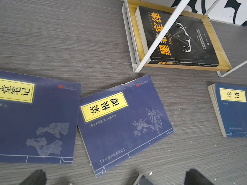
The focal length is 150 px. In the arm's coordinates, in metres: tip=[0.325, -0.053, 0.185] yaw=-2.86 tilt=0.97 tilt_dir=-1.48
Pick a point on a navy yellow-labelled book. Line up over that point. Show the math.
Navy yellow-labelled book: at (6, 115)
Where the gripper would land: (85, 177)
Offset right in the picture ≈ -0.132 m
Offset up in the picture ≈ 0.082 m
Picture right, in the arm's axes = (cos(yaw), sin(yaw)) = (cos(-2.86), sin(-2.86)) = (-0.961, -0.278)
Picture up, in the arm's axes = (-sin(yaw), cos(yaw)) = (0.278, -0.961)
Move = offset right × picture right + offset up × picture up = -0.132 × (-0.961, -0.278) + 0.082 × (0.278, -0.961) = (0.150, -0.042) m
New position = tip + move = (0.325, -0.053) + (0.150, -0.042) = (0.475, -0.095) m
Distance to move = √(0.150² + (-0.042)²) = 0.156 m
Lined up already (within 0.02 m)? 0.156 ≥ 0.02, so no
